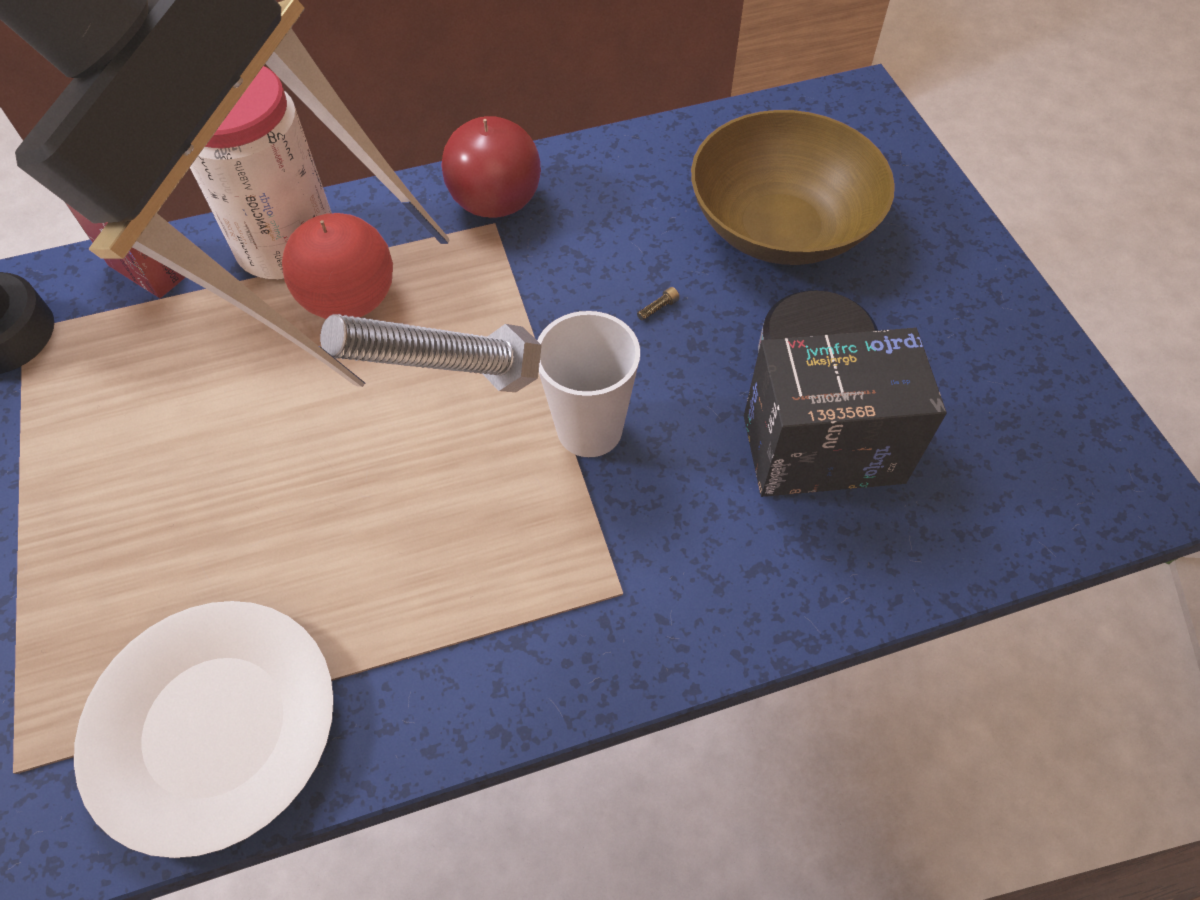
Is the plate seen at (203, 729) nearer the camera than the jar seen at (260, 176) is? Reply YES or NO.
=> YES
Which is the more distant of the cup seen at (588, 366) and the spot at (1139, 669)?
=> It's the spot at (1139, 669).
Depth of the spot at (603, 372) from the viewer?
=> 0.640 m, roughly.
What's the depth to the box seen at (841, 411)?
=> That's 0.563 m.
So how far away from us is the spot at (568, 426) in this picture?
=> 0.613 m or so.
How far back from the lens is the spot at (328, 354)?
=> It's about 0.404 m away.
